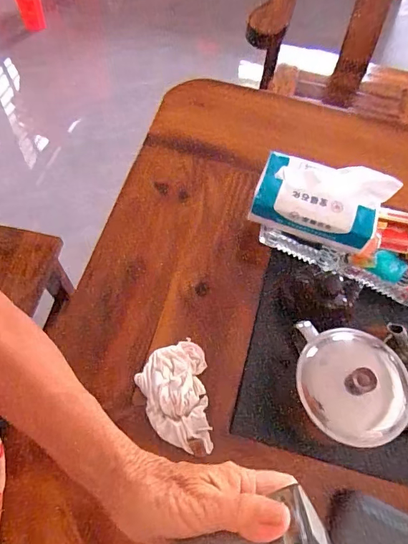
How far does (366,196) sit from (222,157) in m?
0.255

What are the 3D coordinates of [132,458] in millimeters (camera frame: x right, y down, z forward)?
(-47, 122, 272)

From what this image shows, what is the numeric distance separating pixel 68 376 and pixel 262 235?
1.224ft

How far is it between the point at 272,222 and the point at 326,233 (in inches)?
2.87

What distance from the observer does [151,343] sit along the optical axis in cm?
55.7

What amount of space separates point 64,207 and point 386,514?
59.13 inches

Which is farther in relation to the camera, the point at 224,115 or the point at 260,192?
the point at 224,115

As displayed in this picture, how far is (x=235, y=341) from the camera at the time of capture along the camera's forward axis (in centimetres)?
56.9

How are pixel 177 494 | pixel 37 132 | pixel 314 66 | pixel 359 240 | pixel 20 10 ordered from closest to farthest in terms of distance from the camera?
1. pixel 177 494
2. pixel 359 240
3. pixel 314 66
4. pixel 20 10
5. pixel 37 132

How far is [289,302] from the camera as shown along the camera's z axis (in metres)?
0.564

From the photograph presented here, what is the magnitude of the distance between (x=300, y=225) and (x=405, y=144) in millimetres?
297

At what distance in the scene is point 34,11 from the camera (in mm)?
1936

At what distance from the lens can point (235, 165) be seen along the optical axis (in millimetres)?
689

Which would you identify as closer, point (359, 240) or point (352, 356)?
point (352, 356)

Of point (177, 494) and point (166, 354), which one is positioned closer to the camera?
point (177, 494)

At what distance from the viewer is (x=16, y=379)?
308mm

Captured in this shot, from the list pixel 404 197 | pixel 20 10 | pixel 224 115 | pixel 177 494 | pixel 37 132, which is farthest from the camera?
pixel 37 132

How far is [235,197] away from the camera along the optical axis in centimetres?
65.6

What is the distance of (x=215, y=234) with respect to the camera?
63.6 cm

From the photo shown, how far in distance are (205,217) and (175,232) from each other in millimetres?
53

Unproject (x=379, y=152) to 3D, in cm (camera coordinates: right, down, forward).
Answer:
(29.2, -20.0, 70.6)

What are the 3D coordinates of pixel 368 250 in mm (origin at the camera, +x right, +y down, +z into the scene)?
(228, -30, 584)

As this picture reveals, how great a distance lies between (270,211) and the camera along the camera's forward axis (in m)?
0.564
